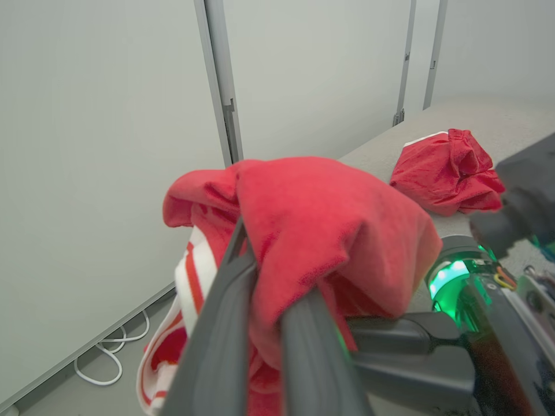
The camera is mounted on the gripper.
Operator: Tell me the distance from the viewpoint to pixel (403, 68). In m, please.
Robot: Roughly 1.408 m
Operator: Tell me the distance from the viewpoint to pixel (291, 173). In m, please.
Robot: Roughly 0.092 m
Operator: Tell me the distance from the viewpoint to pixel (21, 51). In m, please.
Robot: Roughly 0.411 m
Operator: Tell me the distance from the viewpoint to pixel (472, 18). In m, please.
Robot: Roughly 1.118 m
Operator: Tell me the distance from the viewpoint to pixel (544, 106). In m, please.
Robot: Roughly 0.903 m
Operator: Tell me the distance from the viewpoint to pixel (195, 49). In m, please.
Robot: Roughly 0.629 m
